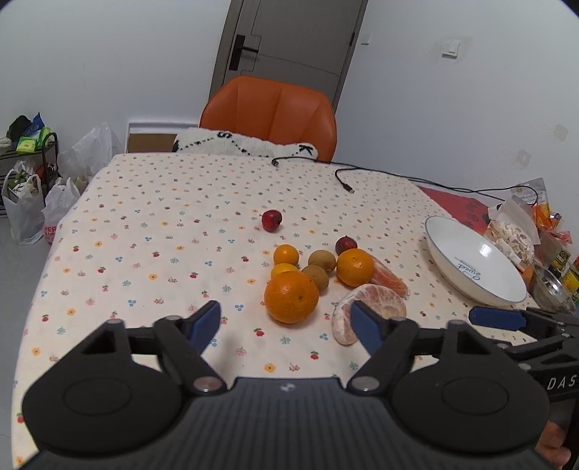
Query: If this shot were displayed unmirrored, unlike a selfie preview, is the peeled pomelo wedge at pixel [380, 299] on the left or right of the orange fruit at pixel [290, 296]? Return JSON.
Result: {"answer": "right"}
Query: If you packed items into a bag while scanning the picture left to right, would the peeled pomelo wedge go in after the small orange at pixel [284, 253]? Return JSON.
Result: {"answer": "yes"}
